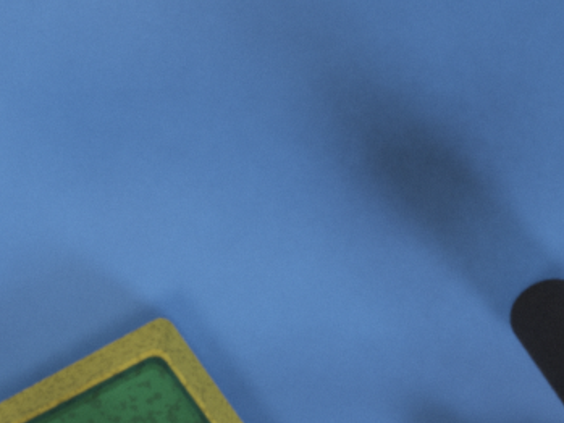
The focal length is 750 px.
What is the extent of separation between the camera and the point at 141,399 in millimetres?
184

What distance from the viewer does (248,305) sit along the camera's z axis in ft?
0.676

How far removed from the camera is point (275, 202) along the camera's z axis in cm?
19.6

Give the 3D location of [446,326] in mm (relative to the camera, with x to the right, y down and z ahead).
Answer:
(45, 32, 212)

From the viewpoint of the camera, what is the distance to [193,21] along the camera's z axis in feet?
0.584

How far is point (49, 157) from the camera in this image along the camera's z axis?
0.187 metres

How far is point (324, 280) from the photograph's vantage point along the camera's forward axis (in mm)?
205

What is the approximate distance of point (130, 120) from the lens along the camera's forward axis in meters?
0.185

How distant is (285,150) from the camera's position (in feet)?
0.627

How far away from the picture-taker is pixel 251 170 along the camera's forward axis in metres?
0.192
